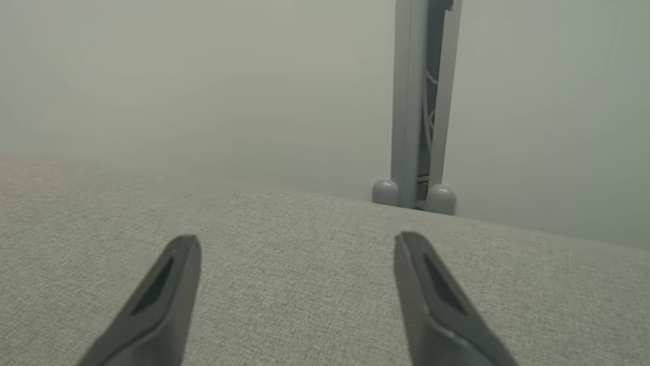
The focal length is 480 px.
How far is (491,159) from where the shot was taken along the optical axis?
0.630m

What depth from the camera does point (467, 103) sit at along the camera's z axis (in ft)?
2.006

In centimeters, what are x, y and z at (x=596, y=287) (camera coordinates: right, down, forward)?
(16.5, 6.4, 30.1)

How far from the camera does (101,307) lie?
0.922 feet

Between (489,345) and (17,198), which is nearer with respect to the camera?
(489,345)

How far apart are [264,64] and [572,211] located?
0.445 m

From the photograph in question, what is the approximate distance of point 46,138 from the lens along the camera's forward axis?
0.968 meters

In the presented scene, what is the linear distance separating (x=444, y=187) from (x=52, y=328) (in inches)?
20.63

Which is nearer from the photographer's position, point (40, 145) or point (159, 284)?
point (159, 284)

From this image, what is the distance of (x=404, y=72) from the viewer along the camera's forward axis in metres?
0.618

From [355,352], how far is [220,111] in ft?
1.884

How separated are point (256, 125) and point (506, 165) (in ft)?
1.170

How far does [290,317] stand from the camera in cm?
27.1

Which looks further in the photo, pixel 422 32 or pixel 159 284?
pixel 422 32

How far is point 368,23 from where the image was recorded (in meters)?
0.604

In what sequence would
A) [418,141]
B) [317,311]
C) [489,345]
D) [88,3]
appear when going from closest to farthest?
[489,345] → [317,311] → [418,141] → [88,3]

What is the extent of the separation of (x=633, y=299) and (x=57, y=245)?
1.265ft

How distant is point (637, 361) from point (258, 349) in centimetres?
19.0

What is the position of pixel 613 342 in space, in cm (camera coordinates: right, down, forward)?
(14.9, 8.3, 25.5)

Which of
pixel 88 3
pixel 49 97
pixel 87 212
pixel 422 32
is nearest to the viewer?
pixel 87 212

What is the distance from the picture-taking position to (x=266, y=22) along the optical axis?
0.654 meters

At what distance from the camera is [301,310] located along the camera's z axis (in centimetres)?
27.5

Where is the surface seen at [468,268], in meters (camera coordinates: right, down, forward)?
(0.092, 0.056, 0.317)
